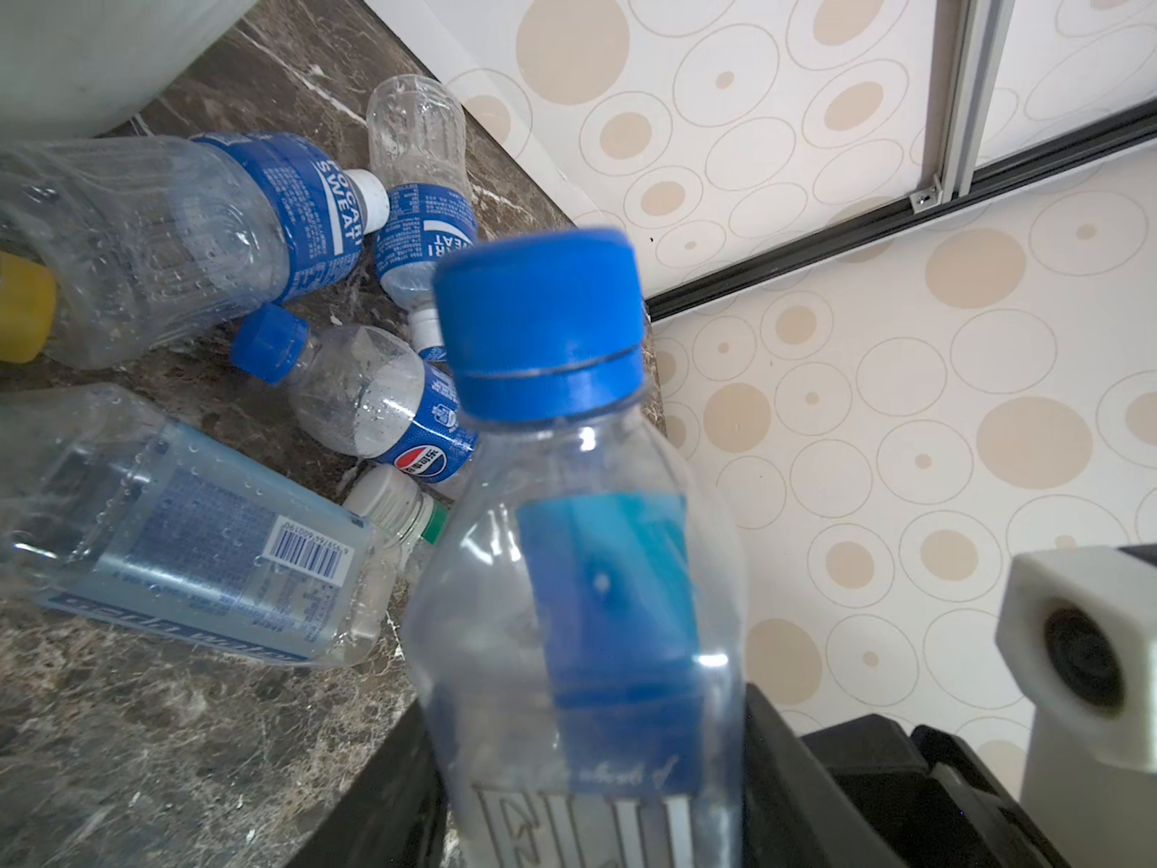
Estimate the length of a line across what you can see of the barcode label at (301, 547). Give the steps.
Actual size ≈ 3.0 cm
Edges: (270, 535), (348, 566)
Size in the image = √((348 - 270)² + (566 - 535)²) = 84 px
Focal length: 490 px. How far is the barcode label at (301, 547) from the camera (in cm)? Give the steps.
Depth = focal length × actual size / size in the image = 490 × 3.0 / 84 = 17.5 cm
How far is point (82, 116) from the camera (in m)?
0.172
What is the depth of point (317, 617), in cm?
17.9
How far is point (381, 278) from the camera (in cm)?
28.9
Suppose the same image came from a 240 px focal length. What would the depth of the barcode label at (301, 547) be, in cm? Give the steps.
Depth = focal length × actual size / size in the image = 240 × 3.0 / 84 = 8.6 cm
